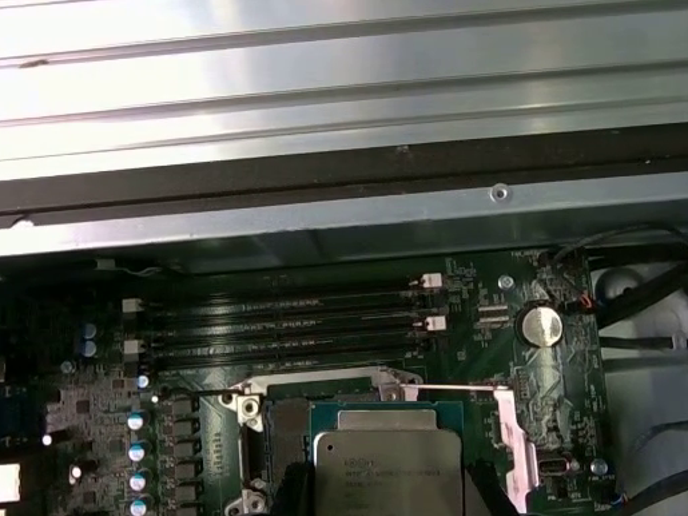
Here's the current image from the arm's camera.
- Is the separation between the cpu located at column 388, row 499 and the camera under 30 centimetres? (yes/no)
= yes
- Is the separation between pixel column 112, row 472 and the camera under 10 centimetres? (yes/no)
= no
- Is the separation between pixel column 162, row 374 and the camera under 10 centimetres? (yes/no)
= no
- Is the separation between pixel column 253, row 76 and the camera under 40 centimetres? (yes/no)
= yes
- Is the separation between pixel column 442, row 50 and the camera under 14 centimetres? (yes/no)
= no
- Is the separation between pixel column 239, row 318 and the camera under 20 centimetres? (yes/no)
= no
